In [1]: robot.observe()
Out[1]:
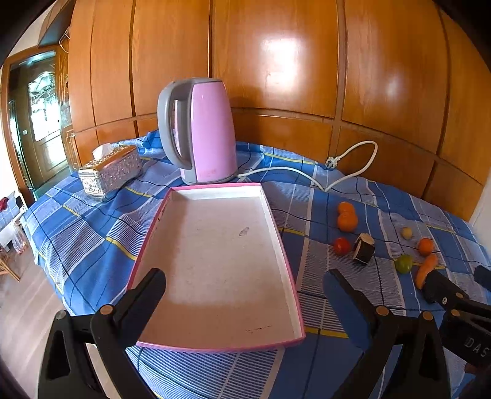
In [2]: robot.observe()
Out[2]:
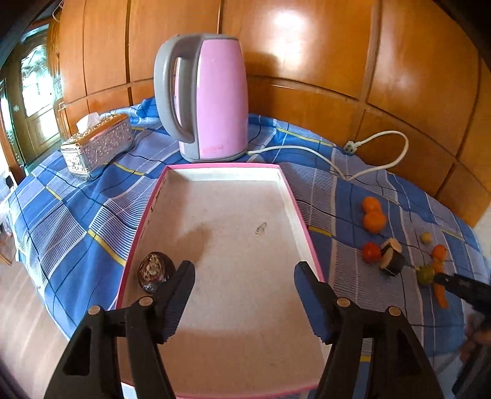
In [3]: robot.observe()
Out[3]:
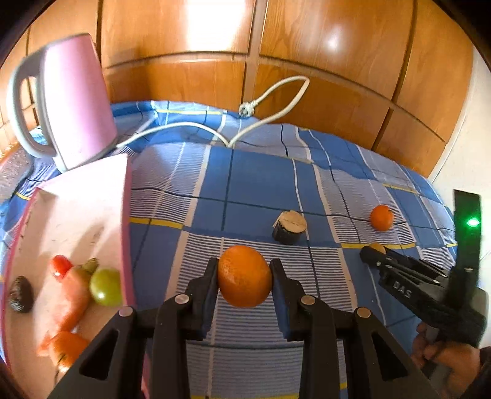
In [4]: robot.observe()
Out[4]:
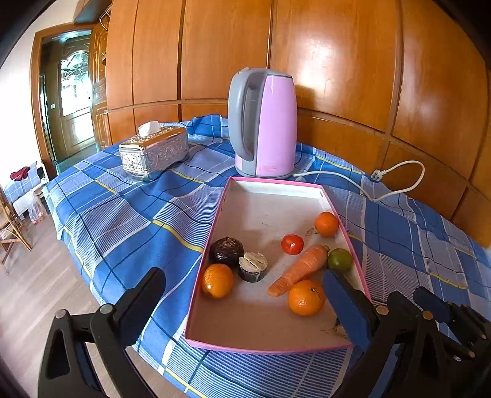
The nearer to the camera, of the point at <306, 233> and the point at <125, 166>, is the point at <306, 233>.
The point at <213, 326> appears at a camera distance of 16.5cm.
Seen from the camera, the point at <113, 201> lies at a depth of 33.1cm.
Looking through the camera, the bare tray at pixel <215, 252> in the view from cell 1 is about 26.6cm away.
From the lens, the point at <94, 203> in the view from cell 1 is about 38.5cm away.
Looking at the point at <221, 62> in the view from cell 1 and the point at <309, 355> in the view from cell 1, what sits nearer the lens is the point at <309, 355> in the view from cell 1.
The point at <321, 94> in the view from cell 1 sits 41.0cm from the camera.
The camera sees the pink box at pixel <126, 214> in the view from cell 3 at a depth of 16.3cm.
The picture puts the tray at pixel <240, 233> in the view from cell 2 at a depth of 23.1cm.
